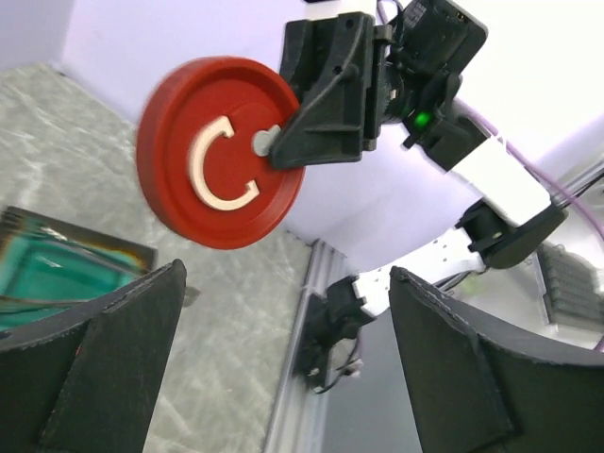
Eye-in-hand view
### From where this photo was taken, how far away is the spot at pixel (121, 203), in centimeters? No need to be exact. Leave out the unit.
64

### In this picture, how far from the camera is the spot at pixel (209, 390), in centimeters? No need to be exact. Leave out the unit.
52

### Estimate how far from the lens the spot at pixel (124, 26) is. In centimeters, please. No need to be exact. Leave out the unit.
74

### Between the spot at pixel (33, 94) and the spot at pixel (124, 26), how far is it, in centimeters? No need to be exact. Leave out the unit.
22

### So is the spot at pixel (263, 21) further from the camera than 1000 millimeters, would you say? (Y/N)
N

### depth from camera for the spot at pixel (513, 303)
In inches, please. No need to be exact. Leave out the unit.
38

